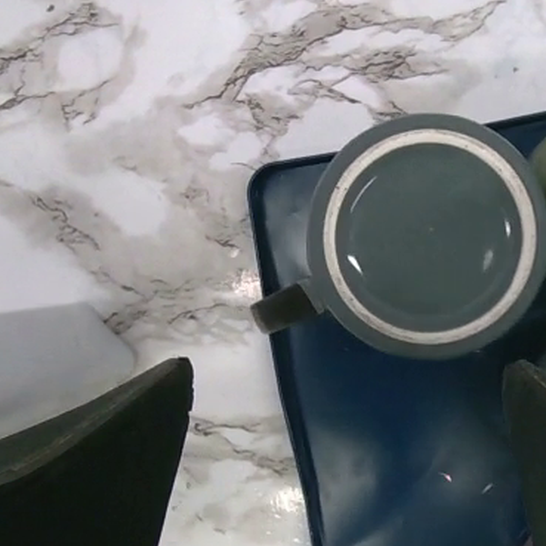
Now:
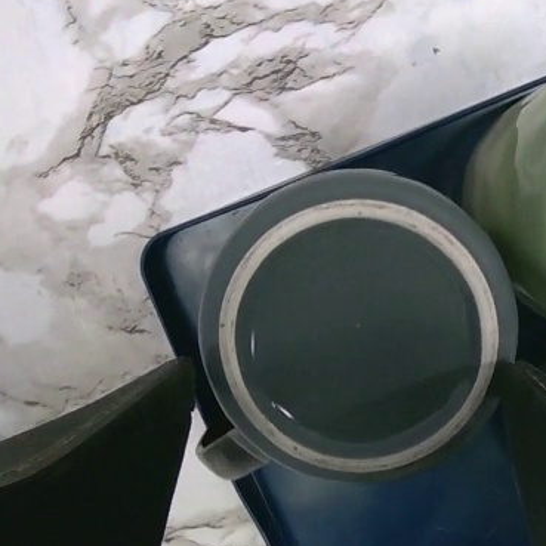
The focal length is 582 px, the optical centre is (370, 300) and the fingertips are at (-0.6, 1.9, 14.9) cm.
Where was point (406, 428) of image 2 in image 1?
[447, 311]
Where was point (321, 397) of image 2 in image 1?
[388, 272]
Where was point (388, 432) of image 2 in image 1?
[431, 310]
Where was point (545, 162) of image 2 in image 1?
out of view
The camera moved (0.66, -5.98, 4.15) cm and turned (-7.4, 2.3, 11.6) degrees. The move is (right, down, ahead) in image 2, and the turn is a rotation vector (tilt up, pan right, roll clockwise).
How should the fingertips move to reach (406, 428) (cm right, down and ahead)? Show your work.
Same point in image 1: (447, 311)
Lens distortion: small
Corrected for the turn = (447, 311) rotated by (7.4, -2.3, -11.6) degrees = (417, 223)
Disparity in y = 223 − 428 = -205 px
Pixels from centre = 223 − 300 = -77 px
Depth = (focal length × move down − pixels from centre × move ahead) / disparity = (582 × (-5.98) − (-77) × 4.15) / (-205) = (-3480.36 − (-319.55)) / (-205) = -3160.81 / (-205) = 15.4 cm
Right of the camera = (x − centre x) × depth / focal length = (406 − 370) × 15.4 / 582 = 1.0 cm
Down from the camera = (y − centre y) × depth / focal length = (428 − 300) × 15.4 / 582 = 3.4 cm
Offset = (right, down, depth) − fingertips = (1.0, 3.4, 15.4) − (-0.6, 1.9, 14.9) = (1.6, 1.5, 0.5) cm
Is that point where the fingertips would close? maybe
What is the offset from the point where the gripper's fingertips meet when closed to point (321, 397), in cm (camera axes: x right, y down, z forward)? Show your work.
Same point in image 1: (388, 272)
Lens distortion: small
Corrected for the turn = (388, 272) rotated by (7.4, -2.3, -11.6) degrees = (351, 196)
Disparity in y = 196 − 397 = -201 px
Pixels from centre = 196 − 300 = -104 px
Depth = (focal length × move down − pixels from centre × move ahead) / disparity = (582 × (-5.98) − (-104) × 4.15) / (-201) = (-3480.36 − (-431.6)) / (-201) = -3048.76 / (-201) = 15.2 cm
Right of the camera = (x − centre x) × depth / focal length = (321 − 370) × 15.2 / 582 = -1.3 cm
Down from the camera = (y − centre y) × depth / focal length = (397 − 300) × 15.2 / 582 = 2.5 cm
Offset = (right, down, depth) − fingertips = (-1.3, 2.5, 15.2) − (-0.6, 1.9, 14.9) = (-0.7, 0.6, 0.3) cm
Is that point where the fingertips would close? yes
